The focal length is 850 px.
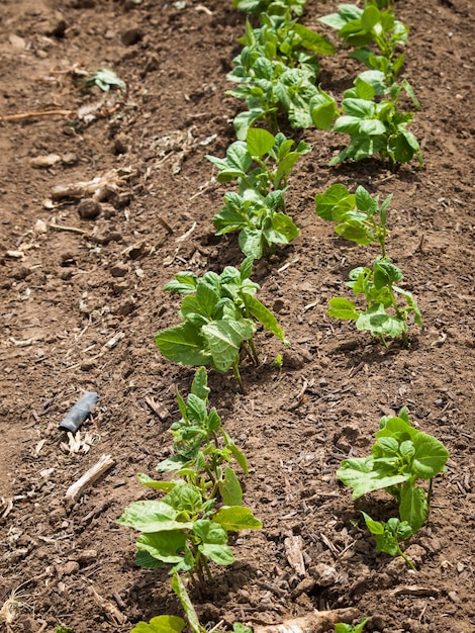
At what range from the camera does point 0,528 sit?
11.2 ft

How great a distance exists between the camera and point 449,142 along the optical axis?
4.58 m

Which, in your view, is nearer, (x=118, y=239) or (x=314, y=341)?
(x=314, y=341)

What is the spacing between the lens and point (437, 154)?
448 cm

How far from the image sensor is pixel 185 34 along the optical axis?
6.02 metres

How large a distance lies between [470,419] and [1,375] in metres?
2.25

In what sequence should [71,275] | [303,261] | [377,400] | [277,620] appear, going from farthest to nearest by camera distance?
[71,275]
[303,261]
[377,400]
[277,620]

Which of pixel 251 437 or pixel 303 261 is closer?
pixel 251 437

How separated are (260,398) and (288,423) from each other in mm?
186

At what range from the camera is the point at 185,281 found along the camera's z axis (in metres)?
3.51

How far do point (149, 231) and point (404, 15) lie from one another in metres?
2.27

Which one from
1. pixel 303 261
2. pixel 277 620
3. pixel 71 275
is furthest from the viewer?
pixel 71 275

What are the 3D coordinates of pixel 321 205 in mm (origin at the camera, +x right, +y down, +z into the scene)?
(379, -497, 3805)

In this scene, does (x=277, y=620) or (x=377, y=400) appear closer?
(x=277, y=620)

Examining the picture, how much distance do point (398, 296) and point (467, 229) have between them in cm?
65

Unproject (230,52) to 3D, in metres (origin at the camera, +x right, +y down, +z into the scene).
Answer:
(-0.04, -1.76, 5.64)

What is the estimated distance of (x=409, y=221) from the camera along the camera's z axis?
13.2 feet

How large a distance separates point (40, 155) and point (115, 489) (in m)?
2.89

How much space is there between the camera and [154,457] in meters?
3.38

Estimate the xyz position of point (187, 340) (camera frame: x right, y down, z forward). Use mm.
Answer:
(-203, 97, 3441)

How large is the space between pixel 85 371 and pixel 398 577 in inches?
74.9

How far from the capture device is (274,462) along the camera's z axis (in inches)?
125

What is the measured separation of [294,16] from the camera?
558 centimetres
